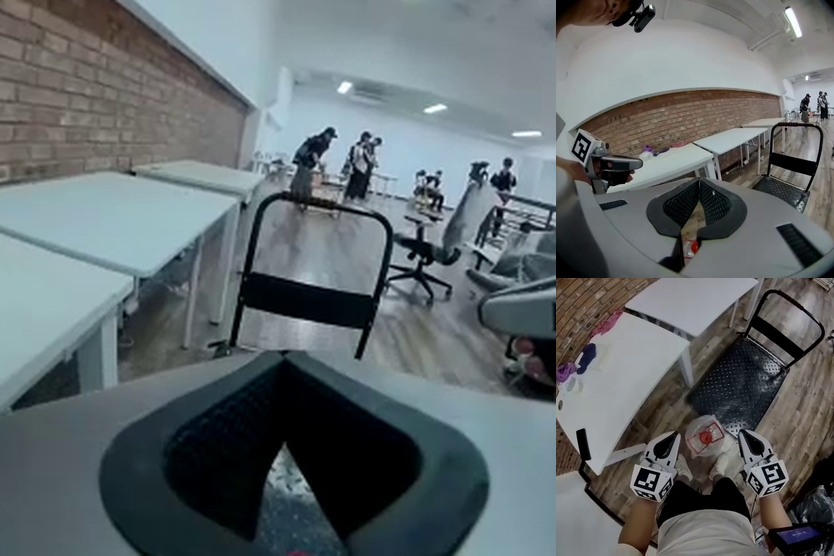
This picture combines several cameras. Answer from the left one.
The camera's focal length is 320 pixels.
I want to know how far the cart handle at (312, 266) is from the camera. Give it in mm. roughly 2846 mm
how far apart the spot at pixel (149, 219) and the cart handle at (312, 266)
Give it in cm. roughly 216.2 cm
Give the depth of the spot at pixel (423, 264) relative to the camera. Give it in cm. roughly 269.2 cm
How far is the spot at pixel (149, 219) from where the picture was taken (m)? roughly 0.782 m
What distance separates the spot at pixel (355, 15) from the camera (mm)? roughly 3087 mm
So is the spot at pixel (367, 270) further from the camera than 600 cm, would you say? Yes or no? no
